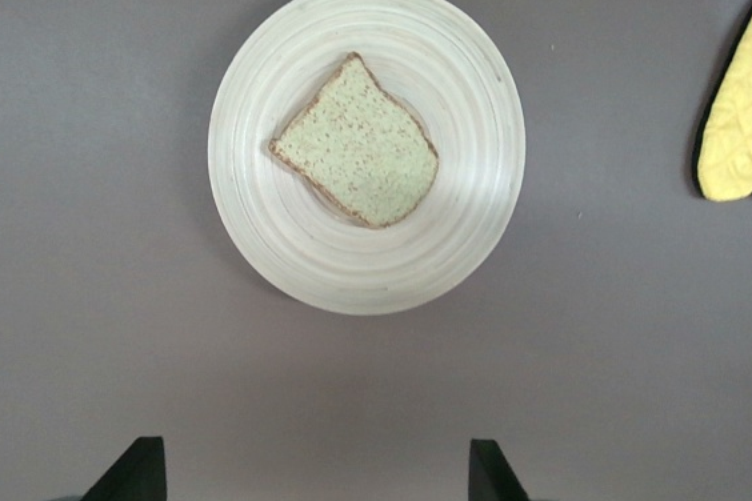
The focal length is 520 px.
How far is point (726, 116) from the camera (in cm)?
56.8
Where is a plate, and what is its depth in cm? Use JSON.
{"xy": [430, 55], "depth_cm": 47.9}
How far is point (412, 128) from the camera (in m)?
0.487
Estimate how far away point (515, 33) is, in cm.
51.9
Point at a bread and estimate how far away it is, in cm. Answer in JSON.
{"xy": [355, 143], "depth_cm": 48.1}
